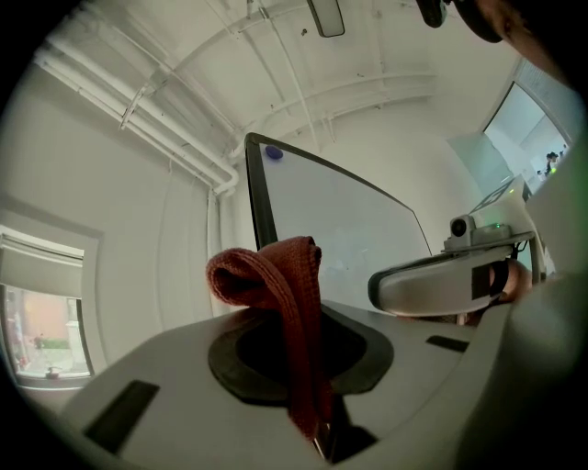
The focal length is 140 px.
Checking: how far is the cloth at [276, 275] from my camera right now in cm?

approximately 8.3 centimetres

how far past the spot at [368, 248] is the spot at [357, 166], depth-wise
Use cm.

approximately 127.8 centimetres

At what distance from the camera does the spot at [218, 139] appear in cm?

approximately 172.4 centimetres

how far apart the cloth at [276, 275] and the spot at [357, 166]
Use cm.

approximately 180.1 centimetres

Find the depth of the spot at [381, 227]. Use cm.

approximately 33.1 centimetres

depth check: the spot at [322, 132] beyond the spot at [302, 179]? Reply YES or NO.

YES

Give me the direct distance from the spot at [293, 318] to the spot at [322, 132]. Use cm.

approximately 238.4 centimetres

